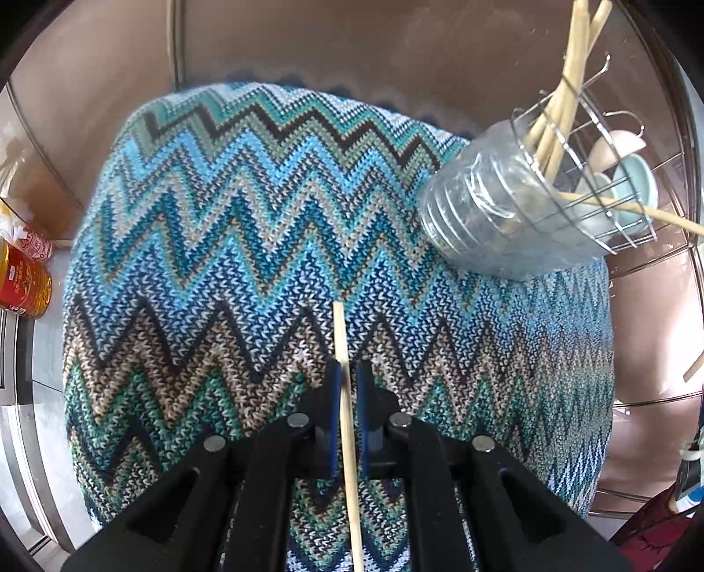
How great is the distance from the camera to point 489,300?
0.178 m

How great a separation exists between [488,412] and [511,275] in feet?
0.343

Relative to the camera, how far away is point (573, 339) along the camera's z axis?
0.710 feet

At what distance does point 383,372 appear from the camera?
0.463 ft

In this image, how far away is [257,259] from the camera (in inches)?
5.20

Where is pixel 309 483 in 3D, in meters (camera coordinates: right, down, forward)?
(-0.020, 0.097, 0.115)

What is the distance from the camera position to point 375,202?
16.4 cm

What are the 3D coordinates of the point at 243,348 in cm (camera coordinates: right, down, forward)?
(-5.0, 2.5, 12.1)

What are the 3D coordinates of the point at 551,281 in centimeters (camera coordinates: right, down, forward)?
(20.6, -1.5, 21.7)

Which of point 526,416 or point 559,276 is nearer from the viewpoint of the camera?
point 526,416

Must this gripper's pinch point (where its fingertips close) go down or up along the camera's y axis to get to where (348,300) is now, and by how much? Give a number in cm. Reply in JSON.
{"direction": "up", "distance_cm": 3.2}

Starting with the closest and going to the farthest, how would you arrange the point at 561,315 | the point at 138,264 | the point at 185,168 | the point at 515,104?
the point at 138,264
the point at 185,168
the point at 515,104
the point at 561,315

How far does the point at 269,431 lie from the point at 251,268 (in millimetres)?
83

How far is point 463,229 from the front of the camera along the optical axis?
14.1 centimetres

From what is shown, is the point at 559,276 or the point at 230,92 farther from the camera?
the point at 559,276

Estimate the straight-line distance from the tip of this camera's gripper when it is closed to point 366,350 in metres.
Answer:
0.016

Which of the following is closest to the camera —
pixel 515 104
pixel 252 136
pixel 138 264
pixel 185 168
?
pixel 138 264

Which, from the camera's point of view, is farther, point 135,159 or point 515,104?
point 515,104

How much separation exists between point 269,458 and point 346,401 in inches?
2.65

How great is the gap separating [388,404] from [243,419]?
0.070m

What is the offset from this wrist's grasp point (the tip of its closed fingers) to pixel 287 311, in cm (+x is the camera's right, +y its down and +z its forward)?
(-3.0, -2.7, 0.1)

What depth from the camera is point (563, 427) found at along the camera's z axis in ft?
0.611

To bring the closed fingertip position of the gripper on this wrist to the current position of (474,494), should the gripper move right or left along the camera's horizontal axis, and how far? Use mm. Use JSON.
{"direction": "right", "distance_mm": 34}

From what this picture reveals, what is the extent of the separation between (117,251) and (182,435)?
0.320ft

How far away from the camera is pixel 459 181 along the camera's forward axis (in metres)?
0.130

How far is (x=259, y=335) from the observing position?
124mm

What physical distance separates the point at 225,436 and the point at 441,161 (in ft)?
0.813
